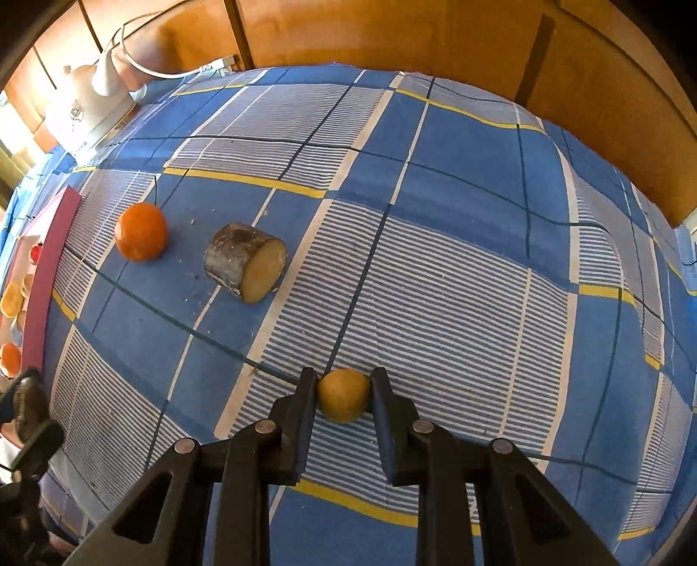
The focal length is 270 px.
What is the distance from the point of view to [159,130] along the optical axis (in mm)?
209

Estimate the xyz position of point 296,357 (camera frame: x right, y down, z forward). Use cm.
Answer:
(-2.2, 2.5, 12.6)

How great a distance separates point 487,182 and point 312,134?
0.14 meters

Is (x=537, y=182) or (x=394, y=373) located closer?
(x=394, y=373)

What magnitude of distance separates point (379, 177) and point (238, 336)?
128 mm

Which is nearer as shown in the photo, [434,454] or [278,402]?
[434,454]

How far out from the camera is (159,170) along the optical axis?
0.598 feet

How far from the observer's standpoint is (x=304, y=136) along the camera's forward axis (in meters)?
0.18

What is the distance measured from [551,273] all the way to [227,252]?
0.18m

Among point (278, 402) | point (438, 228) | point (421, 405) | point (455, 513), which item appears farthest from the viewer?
point (438, 228)

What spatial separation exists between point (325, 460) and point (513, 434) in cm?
9.6

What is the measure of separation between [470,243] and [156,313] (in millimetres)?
195

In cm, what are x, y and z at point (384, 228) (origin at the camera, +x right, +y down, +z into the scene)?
(2.3, -4.3, 14.6)

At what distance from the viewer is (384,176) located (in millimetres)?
158

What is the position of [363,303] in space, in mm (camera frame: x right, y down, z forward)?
(10, 0, 133)

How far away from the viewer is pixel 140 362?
0.416 feet

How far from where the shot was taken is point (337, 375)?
110 millimetres

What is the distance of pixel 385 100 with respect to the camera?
189 mm

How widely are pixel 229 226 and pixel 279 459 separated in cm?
10.4

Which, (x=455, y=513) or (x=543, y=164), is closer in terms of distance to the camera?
(x=455, y=513)

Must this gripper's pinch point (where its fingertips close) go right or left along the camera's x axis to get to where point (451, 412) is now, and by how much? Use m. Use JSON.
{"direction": "right", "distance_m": 0.050}

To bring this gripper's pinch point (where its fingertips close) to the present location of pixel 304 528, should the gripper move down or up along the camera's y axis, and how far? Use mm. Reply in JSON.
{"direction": "down", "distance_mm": 72}

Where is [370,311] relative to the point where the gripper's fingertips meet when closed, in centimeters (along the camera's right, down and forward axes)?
(1.2, -3.3, 0.2)

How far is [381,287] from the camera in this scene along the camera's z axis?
5.32 inches

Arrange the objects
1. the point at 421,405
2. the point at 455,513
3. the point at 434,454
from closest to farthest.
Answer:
the point at 455,513, the point at 434,454, the point at 421,405

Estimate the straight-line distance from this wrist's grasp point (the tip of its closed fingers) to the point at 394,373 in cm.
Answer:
2.5

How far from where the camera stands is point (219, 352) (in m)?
0.13
